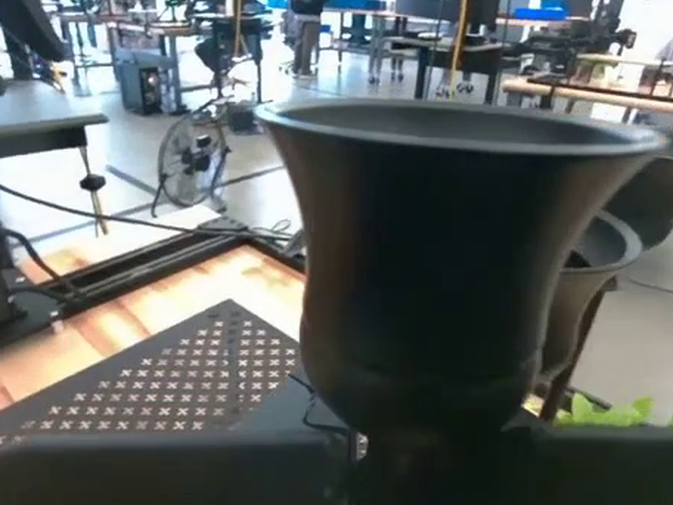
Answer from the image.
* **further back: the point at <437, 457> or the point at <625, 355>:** The point at <625, 355>.
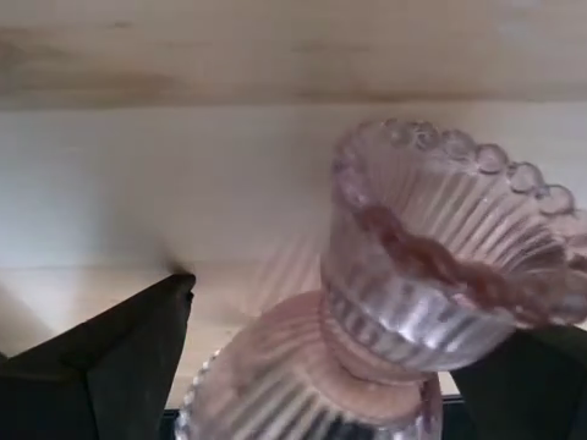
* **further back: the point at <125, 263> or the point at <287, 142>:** The point at <125, 263>.
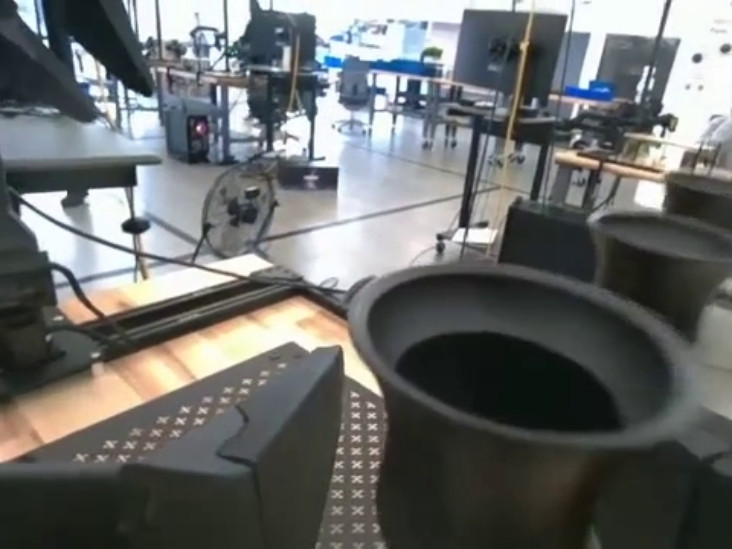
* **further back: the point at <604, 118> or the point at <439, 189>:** The point at <439, 189>.
